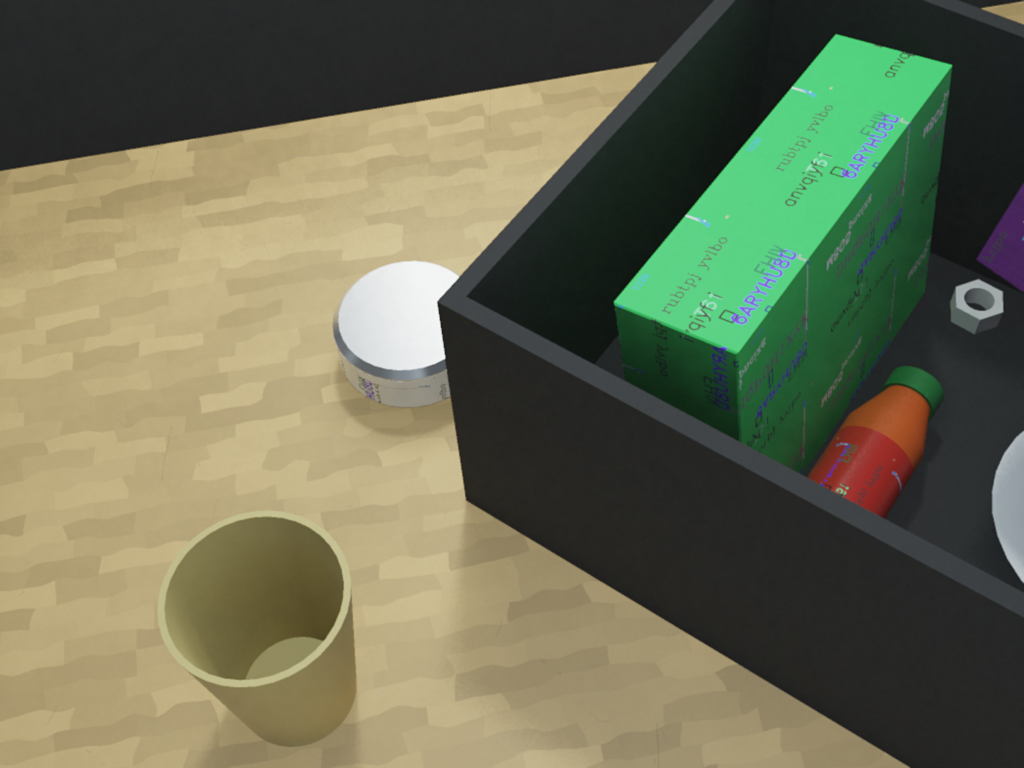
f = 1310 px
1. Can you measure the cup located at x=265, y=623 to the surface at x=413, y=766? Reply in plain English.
It's about 10.0 cm.
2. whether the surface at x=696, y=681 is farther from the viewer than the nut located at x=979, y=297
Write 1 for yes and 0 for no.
0
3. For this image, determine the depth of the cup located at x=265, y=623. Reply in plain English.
Around 64.2 cm.
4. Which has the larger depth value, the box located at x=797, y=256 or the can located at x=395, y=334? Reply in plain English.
Probably the can.
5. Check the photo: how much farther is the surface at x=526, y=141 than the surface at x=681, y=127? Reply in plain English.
Something like 16.8 cm.
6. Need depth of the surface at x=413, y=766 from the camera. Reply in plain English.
About 62.1 cm.
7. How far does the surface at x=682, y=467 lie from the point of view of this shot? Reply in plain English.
It's roughly 54.0 cm from the lens.
